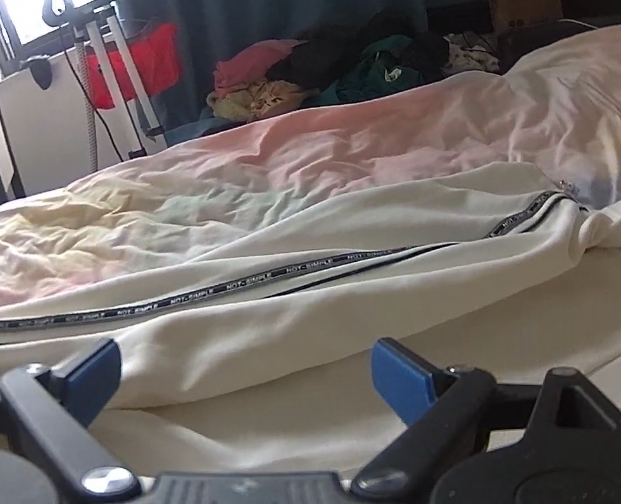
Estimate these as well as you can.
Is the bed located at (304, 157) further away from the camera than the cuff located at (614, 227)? Yes
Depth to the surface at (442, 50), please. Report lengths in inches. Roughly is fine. 52 in
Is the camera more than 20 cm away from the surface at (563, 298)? Yes
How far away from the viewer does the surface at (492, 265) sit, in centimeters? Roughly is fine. 35 cm
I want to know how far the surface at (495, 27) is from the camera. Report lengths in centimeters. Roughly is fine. 150 cm
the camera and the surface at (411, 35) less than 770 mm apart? No
